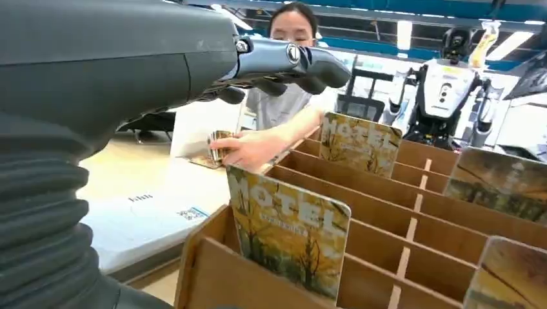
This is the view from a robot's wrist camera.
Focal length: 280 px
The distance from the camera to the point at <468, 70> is 122 cm.
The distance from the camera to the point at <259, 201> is 11 cm.
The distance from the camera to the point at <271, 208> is 10 cm.
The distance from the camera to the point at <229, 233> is 15 cm.
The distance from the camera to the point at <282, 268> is 12 cm.
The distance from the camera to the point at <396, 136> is 16 cm.
